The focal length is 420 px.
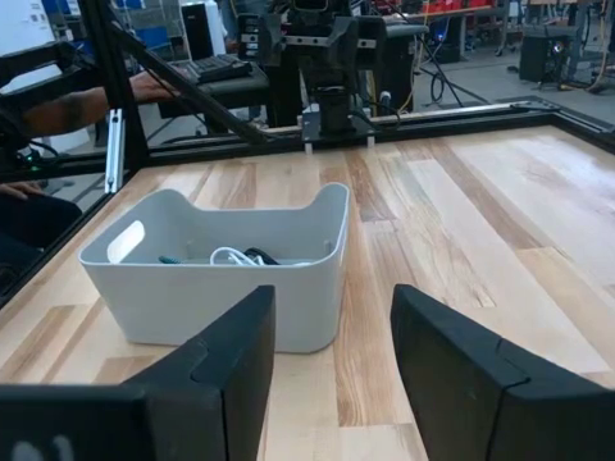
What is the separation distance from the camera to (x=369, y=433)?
0.25 meters

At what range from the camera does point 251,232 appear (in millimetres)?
422

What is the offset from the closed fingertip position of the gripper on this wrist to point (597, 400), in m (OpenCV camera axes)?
(0.024, -0.001, -0.065)

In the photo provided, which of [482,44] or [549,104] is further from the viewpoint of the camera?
[482,44]

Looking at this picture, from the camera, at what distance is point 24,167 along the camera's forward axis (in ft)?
2.47

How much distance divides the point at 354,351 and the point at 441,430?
23.3 cm

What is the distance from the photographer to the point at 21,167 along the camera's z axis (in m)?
0.75

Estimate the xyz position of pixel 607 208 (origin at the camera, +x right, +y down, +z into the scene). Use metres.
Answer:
(0.326, -0.024, 0.455)

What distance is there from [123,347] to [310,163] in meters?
0.44

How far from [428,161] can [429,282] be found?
1.027 ft

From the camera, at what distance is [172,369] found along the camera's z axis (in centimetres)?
6.2

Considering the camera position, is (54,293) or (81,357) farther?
(54,293)

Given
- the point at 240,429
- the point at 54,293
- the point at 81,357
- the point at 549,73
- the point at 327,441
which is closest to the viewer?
the point at 240,429

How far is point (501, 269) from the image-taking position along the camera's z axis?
1.236ft

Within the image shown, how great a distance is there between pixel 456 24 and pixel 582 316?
18.016ft

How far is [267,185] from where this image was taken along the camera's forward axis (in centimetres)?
61.7

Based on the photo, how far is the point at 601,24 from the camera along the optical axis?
14.615ft

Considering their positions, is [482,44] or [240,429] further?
[482,44]

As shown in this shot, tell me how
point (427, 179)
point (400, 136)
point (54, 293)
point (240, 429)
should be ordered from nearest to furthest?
point (240, 429)
point (54, 293)
point (427, 179)
point (400, 136)

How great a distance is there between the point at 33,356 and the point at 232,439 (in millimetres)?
354

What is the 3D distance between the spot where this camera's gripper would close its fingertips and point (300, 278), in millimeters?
158

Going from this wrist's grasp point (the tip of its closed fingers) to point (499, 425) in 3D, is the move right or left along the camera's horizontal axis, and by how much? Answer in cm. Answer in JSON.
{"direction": "right", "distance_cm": 2.1}

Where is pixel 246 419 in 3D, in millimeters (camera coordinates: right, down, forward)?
(-10, 32, 70)

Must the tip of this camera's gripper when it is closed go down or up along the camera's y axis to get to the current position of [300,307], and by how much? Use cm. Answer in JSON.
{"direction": "down", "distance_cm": 3.4}

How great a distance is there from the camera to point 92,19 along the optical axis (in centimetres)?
61.3

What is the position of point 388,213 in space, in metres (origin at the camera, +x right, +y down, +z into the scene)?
(0.096, -0.021, 0.495)

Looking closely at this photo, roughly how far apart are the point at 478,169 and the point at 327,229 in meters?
0.30
